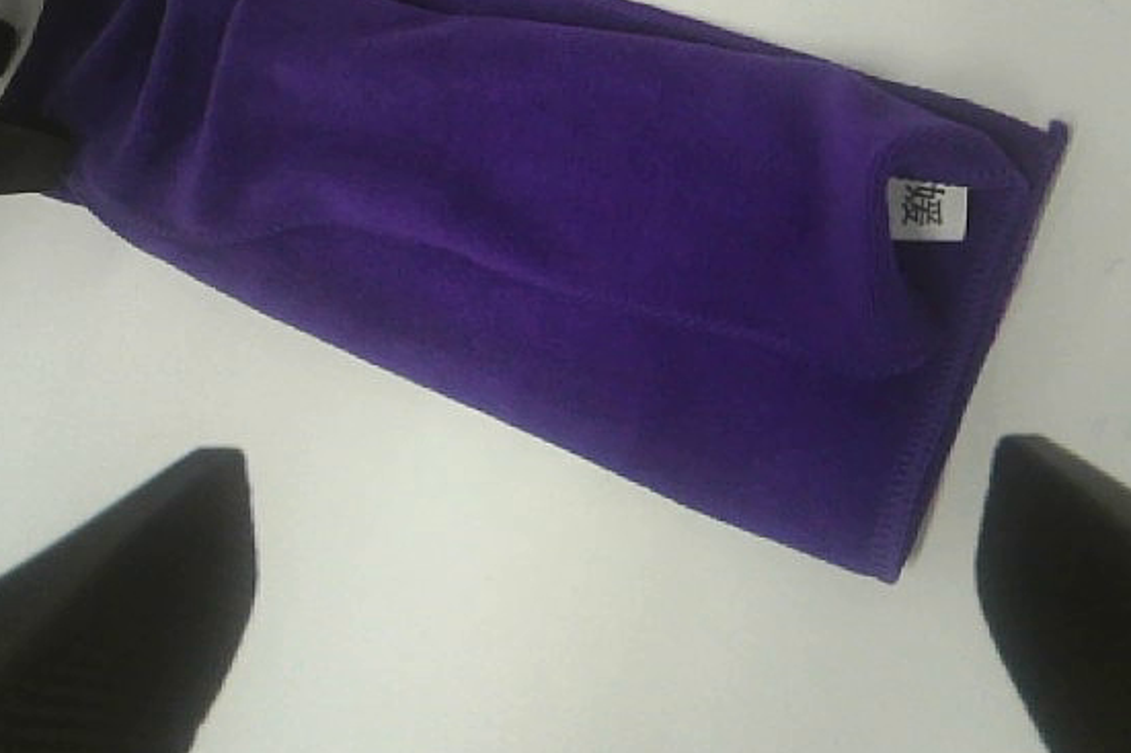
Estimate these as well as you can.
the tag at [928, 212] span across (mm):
18
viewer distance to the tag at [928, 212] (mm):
256
